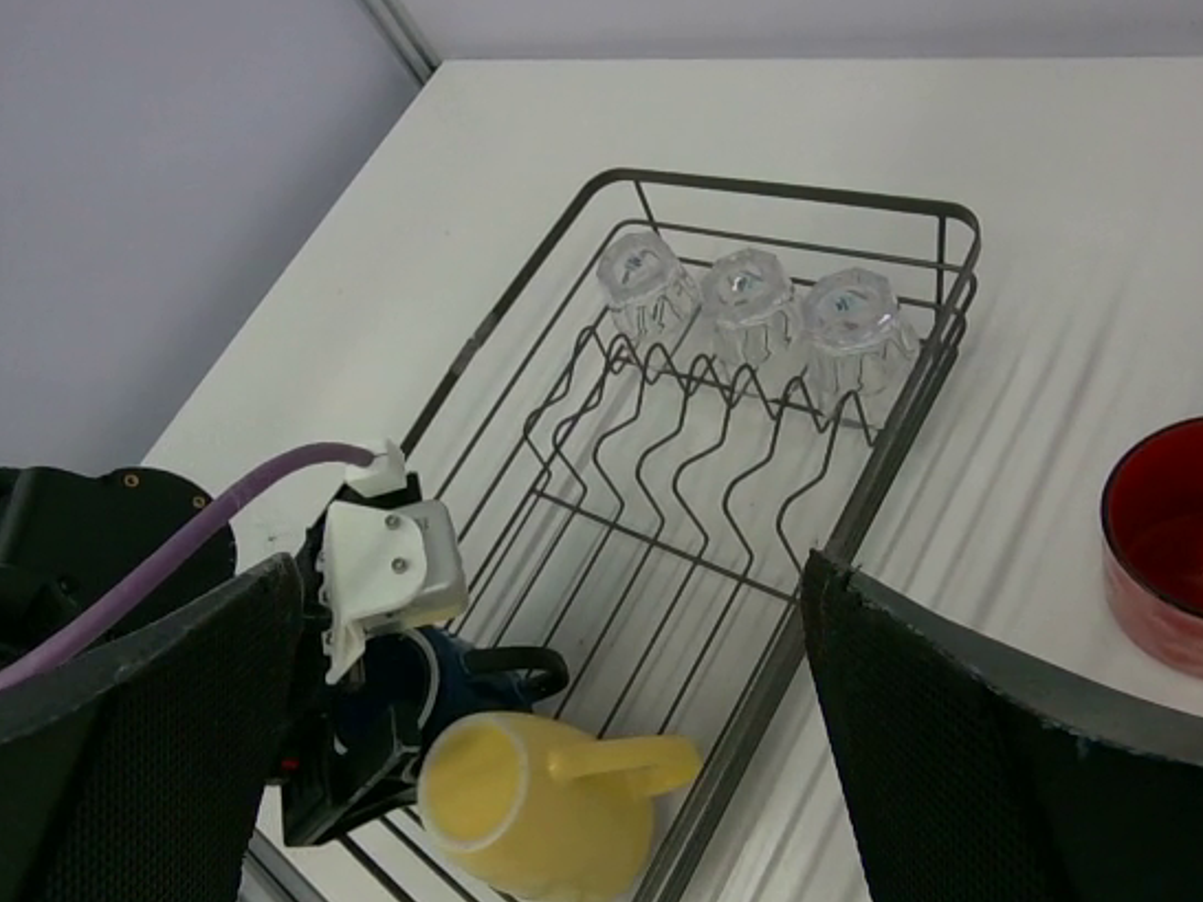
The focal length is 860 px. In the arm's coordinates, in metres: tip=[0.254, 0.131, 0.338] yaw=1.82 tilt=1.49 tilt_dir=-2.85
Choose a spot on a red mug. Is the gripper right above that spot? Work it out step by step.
Red mug: at (1186, 496)
Spot straight below the gripper: (867, 869)
Error right in the image ≈ 0.168 m
Error up in the image ≈ 0.126 m
Image right, in the arm's axes = (cos(yaw), sin(yaw)) = (cos(1.82), sin(1.82)) = (-0.247, 0.969)
Image up, in the arm's axes = (-sin(yaw), cos(yaw)) = (-0.969, -0.247)
Move = error right * image right + error up * image up = 0.168 * (-0.247, 0.969) + 0.126 * (-0.969, -0.247) = (-0.164, 0.132) m
New position = tip + move = (0.254, 0.131) + (-0.164, 0.132) = (0.090, 0.263) m
Distance to move = sqrt((-0.164)^2 + 0.132^2) = 0.211 m
Lined up (within 0.02 m)? 0.211 >= 0.02, so no
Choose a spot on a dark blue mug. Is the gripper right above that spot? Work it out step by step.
Dark blue mug: at (427, 672)
Spot straight below the gripper: (867, 869)
Error right in the image ≈ -0.174 m
Error up in the image ≈ 0.087 m
Image right, in the arm's axes = (cos(yaw), sin(yaw)) = (cos(1.82), sin(1.82)) = (-0.247, 0.969)
Image up, in the arm's axes = (-sin(yaw), cos(yaw)) = (-0.969, -0.247)
Move = error right * image right + error up * image up = -0.174 * (-0.247, 0.969) + 0.087 * (-0.969, -0.247) = (-0.041, -0.190) m
New position = tip + move = (0.254, 0.131) + (-0.041, -0.190) = (0.213, -0.059) m
Distance to move = sqrt((-0.041)^2 + (-0.190)^2) = 0.194 m
Lined up (within 0.02 m)? 0.194 >= 0.02, so no
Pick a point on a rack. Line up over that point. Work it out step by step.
Rack: at (643, 496)
Spot straight below the gripper: (867, 869)
Error right in the image ≈ -0.094 m
Error up in the image ≈ 0.224 m
Image right, in the arm's axes = (cos(yaw), sin(yaw)) = (cos(1.82), sin(1.82)) = (-0.247, 0.969)
Image up, in the arm's axes = (-sin(yaw), cos(yaw)) = (-0.969, -0.247)
Move = error right * image right + error up * image up = -0.094 * (-0.247, 0.969) + 0.224 * (-0.969, -0.247) = (-0.194, -0.146) m
New position = tip + move = (0.254, 0.131) + (-0.194, -0.146) = (0.060, -0.015) m
Distance to move = sqrt((-0.194)^2 + (-0.146)^2) = 0.243 m
Already lined up (within 0.02 m)? 0.243 >= 0.02, so no
